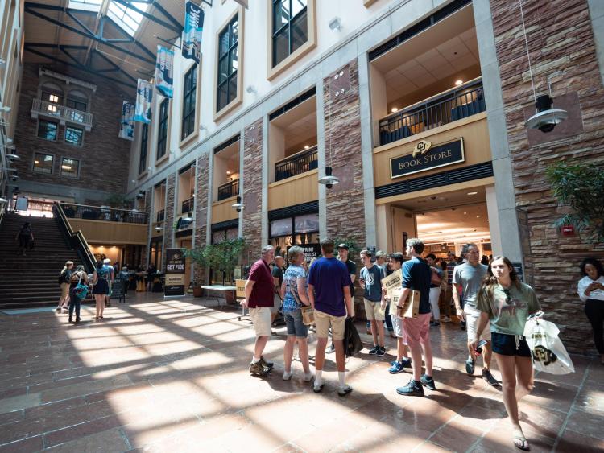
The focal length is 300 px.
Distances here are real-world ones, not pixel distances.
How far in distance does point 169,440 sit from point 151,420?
0.43 metres

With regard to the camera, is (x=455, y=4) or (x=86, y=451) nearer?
(x=86, y=451)

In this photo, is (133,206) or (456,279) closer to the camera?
(456,279)

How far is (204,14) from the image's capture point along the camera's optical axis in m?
15.9

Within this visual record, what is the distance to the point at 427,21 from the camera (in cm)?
711

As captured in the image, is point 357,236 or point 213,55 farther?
point 213,55

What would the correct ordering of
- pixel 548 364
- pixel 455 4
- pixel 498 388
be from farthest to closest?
pixel 455 4, pixel 498 388, pixel 548 364

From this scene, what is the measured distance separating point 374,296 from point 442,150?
3.89 metres

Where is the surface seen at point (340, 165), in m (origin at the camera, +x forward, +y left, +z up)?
(8.45, -1.09, 1.74)

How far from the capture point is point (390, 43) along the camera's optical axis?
25.4 ft

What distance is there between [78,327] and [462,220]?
11705mm

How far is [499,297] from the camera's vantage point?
2387 millimetres

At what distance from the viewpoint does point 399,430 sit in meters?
2.41

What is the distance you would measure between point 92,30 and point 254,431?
27.9 metres

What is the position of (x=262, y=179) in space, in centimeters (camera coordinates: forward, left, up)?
(1126, 151, 180)

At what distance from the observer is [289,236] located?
10.1 meters

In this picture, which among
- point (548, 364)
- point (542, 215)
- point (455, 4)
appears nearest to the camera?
point (548, 364)

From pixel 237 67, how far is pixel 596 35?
470 inches

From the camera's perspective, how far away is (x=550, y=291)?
4750mm

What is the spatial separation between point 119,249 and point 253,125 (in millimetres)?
16682

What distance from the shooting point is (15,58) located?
16547 mm

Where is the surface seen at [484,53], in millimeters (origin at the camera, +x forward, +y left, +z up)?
(5914, -3630, 3446)

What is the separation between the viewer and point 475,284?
3.62 metres
